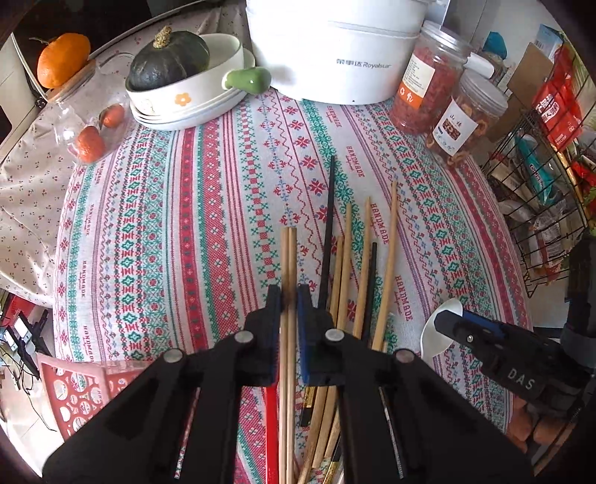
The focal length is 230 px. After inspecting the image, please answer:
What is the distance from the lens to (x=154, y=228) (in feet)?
0.629

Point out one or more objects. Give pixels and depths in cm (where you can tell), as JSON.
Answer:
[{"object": "red perforated basket", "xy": [75, 394]}, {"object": "white cooker", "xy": [335, 48], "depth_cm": 16.5}, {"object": "red spoon handle", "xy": [271, 427], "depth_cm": 13.1}]

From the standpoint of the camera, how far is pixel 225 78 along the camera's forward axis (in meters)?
0.191

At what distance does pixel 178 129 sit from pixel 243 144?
0.086 m

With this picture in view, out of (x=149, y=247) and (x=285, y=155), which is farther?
(x=285, y=155)

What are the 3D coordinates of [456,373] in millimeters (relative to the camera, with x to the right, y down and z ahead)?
(157, 129, 139)

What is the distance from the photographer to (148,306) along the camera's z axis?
6.46 inches

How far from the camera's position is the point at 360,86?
0.210 metres

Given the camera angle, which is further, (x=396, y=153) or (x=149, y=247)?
(x=396, y=153)

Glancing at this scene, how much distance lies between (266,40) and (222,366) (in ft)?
0.934

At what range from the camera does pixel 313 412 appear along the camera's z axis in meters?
0.134

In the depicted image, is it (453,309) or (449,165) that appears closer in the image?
(453,309)

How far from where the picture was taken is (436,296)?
6.66 inches

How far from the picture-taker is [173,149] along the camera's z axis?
0.738 feet

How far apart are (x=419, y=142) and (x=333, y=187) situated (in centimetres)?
14.6

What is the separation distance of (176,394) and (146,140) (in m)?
0.286

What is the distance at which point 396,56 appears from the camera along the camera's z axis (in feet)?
0.553

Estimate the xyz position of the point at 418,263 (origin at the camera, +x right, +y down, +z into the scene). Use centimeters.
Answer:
(11.8, 2.6, 18.2)
